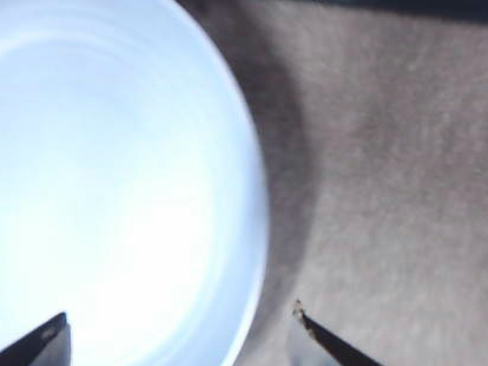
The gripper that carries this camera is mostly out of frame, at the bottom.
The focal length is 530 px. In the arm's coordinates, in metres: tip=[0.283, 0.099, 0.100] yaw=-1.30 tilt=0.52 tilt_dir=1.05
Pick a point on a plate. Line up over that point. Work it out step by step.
Plate: pixel (54, 203)
Where the gripper would land: (252, 309)
Offset right in the image ≈ -0.093 m
Offset up in the image ≈ 0.037 m
Image right, in the arm's axes = (cos(yaw), sin(yaw)) = (cos(-1.30), sin(-1.30)) = (0.267, -0.964)
Image up, in the arm's axes = (-sin(yaw), cos(yaw)) = (0.964, 0.267)
Move = offset right × image right + offset up × image up = -0.093 × (0.267, -0.964) + 0.037 × (0.964, 0.267) = (0.011, 0.100) m
Target = tip + move = (0.283, 0.099) + (0.011, 0.100) = (0.294, 0.199) m
Length of the move = √(0.011² + 0.100²) = 0.101 m
Lined up already (within 0.02 m)? 0.101 ≥ 0.02, so no
